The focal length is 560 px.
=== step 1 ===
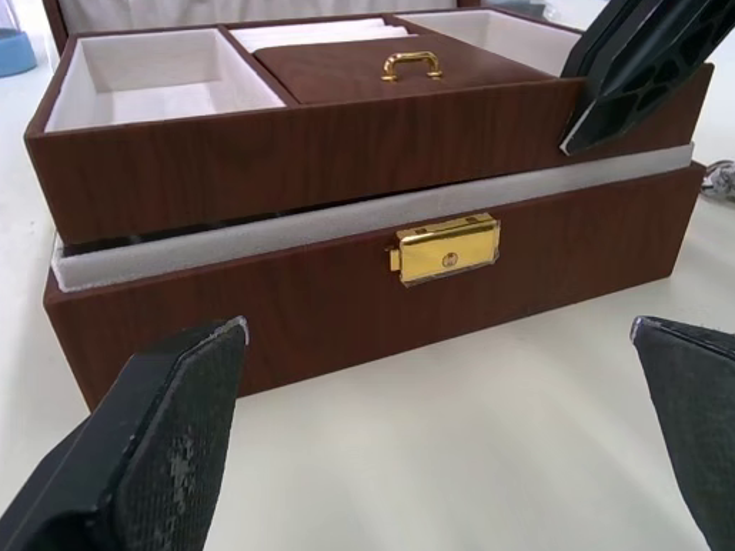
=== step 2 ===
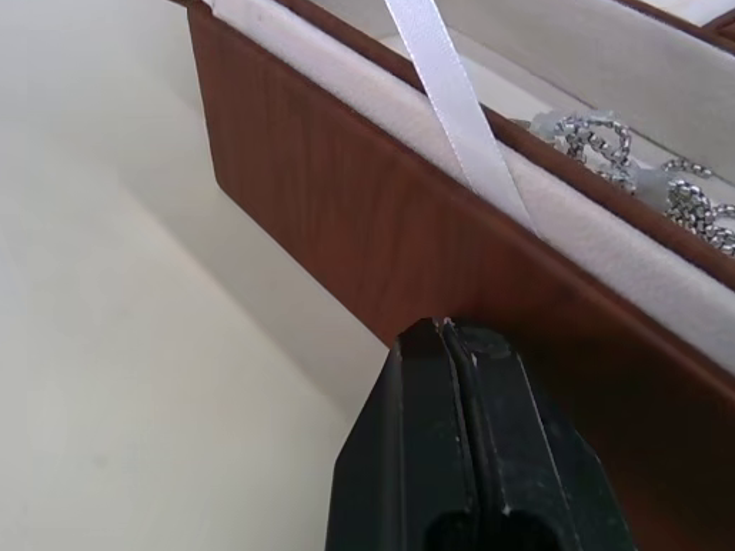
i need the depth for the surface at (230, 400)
11.5 cm
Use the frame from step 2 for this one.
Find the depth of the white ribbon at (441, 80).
7.7 cm
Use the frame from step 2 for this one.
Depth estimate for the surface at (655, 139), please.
12.4 cm
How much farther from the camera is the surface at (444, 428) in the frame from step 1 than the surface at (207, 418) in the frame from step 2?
5.5 cm
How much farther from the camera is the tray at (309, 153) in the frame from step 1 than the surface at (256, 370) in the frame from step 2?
3.3 cm
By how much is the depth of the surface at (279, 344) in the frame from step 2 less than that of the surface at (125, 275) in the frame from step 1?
2.6 cm
